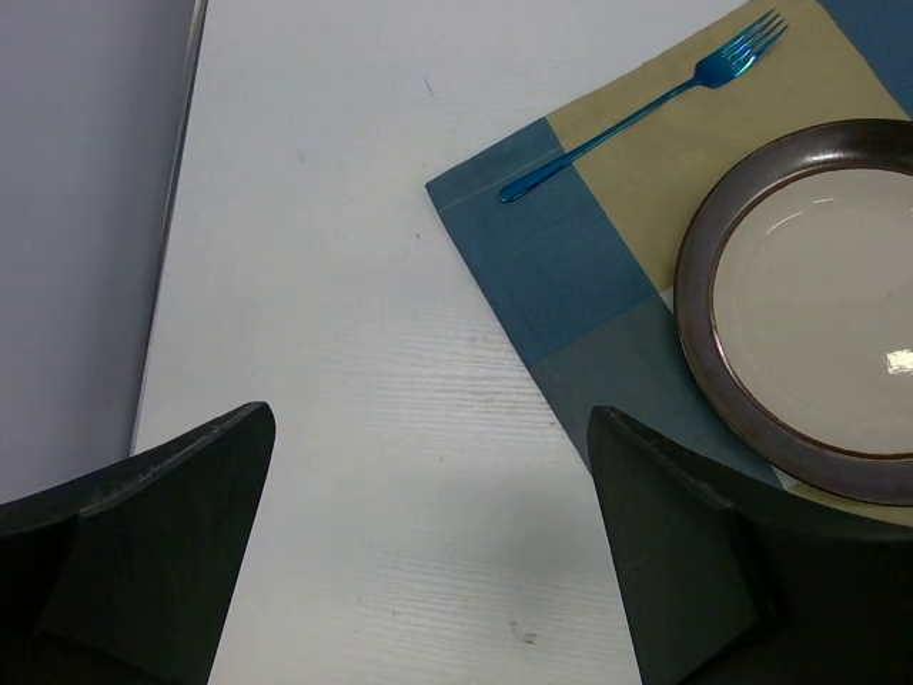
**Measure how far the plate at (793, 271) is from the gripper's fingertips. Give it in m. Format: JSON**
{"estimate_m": 0.291}

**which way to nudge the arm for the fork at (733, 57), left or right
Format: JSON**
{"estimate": "right"}

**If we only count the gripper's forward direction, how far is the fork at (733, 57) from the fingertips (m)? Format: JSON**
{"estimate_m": 0.306}

